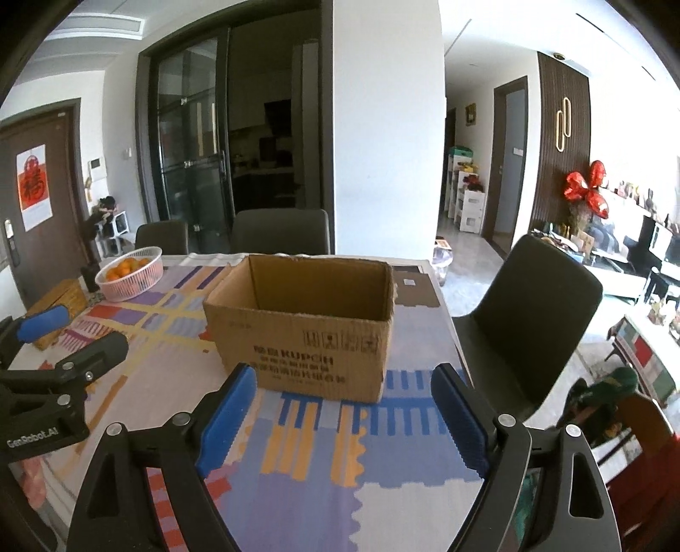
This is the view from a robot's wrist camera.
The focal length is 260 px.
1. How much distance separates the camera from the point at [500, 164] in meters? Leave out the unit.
2.68
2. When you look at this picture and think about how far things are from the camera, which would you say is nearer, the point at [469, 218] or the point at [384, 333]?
point at [384, 333]
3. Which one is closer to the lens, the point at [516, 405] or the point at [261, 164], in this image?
point at [516, 405]
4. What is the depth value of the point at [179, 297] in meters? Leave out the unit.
0.58
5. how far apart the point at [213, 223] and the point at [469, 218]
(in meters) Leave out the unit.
3.12
